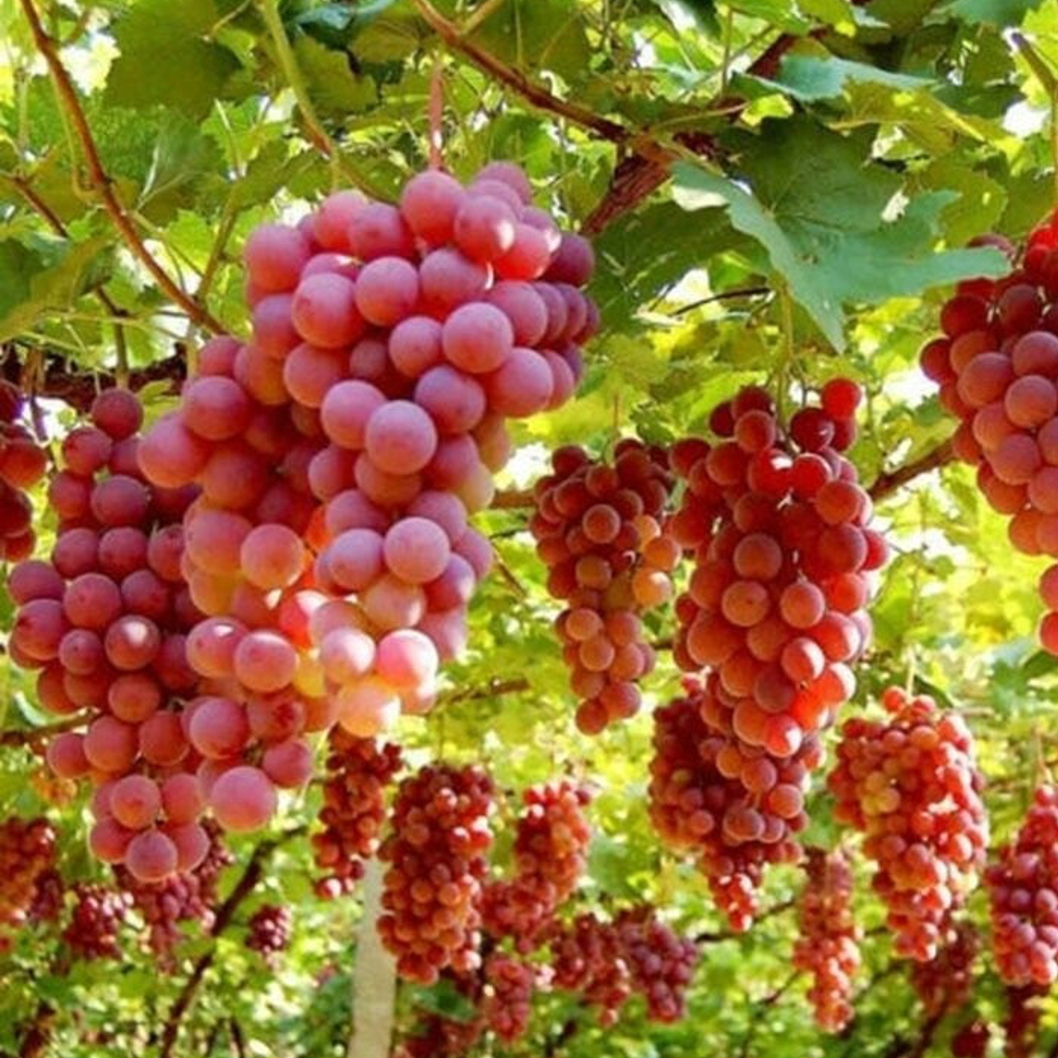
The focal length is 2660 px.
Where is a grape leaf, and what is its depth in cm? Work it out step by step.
Location: (831, 222)
Endpoints: (676, 164), (995, 273)
Apparent span = sqrt((995 - 676)**2 + (273 - 164)**2) = 337 px
Real span ~ 13.3 cm
Depth = focal length * real span / apparent span = 2660 * 13.3 / 337 = 105.0 cm
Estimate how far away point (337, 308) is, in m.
0.87
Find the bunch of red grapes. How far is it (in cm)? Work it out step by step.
Location: (358, 460)
Endpoints: (217, 814), (494, 164)
Apparent span = sqrt((494 - 217)**2 + (814 - 164)**2) = 707 px
Real span ~ 23.3 cm
Depth = focal length * real span / apparent span = 2660 * 23.3 / 707 = 87.7 cm
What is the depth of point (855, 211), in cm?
106.1
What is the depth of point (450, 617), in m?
0.86
